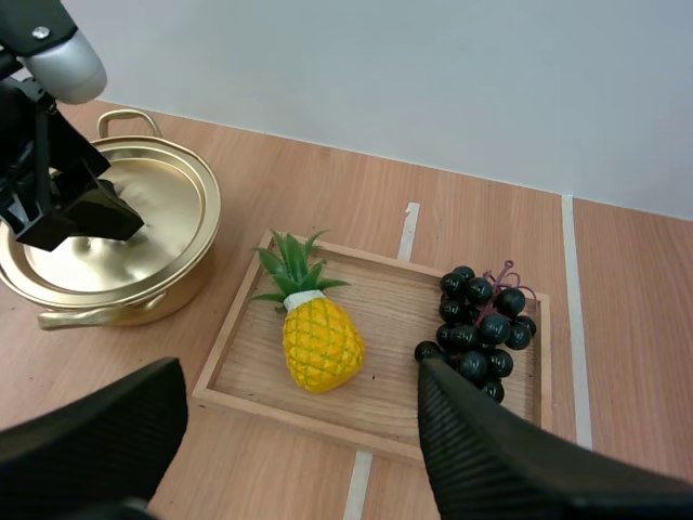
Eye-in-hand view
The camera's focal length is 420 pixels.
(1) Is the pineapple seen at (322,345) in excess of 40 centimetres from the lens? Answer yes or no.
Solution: No.
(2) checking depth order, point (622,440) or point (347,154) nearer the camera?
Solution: point (622,440)
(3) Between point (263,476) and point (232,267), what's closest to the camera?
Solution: point (263,476)
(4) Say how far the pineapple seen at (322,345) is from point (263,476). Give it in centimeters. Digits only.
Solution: 10.7
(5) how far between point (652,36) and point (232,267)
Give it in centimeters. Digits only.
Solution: 38.9
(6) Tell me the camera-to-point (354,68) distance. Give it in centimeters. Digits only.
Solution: 39.5
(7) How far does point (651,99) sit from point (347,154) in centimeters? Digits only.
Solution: 28.9
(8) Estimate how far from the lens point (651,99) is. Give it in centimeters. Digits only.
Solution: 35.4
